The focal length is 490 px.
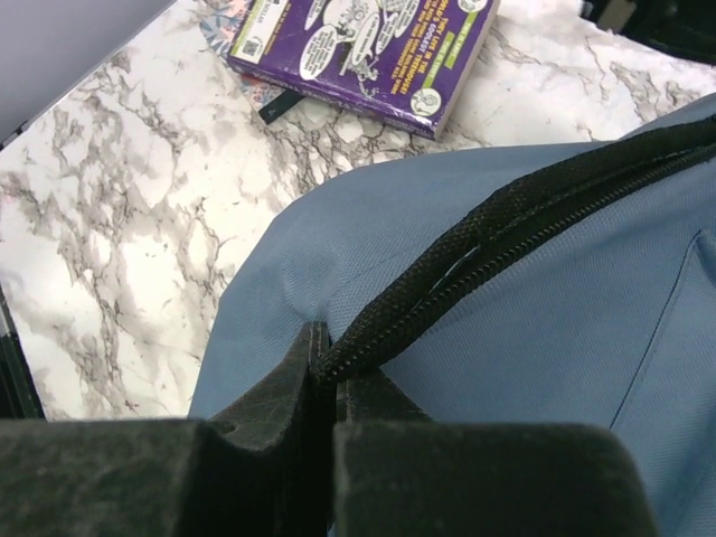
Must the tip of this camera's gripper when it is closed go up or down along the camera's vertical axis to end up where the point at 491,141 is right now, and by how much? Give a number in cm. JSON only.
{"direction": "up", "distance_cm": 11.8}

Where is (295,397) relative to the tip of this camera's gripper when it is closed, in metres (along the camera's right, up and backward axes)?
(-0.005, -0.003, 0.063)

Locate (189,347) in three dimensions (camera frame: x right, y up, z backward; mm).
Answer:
(-137, -64, -392)

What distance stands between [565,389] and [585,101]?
272mm

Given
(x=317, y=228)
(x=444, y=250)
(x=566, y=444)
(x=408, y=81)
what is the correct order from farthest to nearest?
(x=408, y=81), (x=317, y=228), (x=444, y=250), (x=566, y=444)

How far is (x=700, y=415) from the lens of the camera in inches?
7.02

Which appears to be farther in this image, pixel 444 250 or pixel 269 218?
pixel 269 218

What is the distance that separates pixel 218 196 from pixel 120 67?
232 millimetres

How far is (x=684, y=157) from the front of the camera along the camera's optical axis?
0.130 metres

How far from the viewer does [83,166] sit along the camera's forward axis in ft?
1.632

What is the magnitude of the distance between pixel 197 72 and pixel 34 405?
13.83 inches

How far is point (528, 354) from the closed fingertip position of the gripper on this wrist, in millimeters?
68

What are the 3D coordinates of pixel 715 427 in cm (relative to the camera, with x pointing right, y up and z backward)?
(13.2, -5.9, -17.7)

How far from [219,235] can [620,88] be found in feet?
1.106

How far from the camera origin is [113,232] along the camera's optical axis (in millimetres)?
457

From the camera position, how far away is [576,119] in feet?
1.184

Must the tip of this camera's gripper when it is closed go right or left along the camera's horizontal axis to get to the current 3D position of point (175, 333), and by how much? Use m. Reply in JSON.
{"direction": "left", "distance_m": 0.146}

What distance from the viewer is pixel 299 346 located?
11.9cm

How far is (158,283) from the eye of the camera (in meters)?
0.422

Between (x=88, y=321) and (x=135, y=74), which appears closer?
(x=88, y=321)

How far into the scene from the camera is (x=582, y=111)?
361 millimetres

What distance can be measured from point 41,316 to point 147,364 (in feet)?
0.447

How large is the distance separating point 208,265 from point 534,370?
311 mm

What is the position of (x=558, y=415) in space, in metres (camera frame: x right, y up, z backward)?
(0.072, -0.053, -0.173)

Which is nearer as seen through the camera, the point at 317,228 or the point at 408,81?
the point at 317,228

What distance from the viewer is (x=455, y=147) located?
1.251ft

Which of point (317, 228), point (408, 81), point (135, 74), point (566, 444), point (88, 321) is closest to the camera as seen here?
point (566, 444)
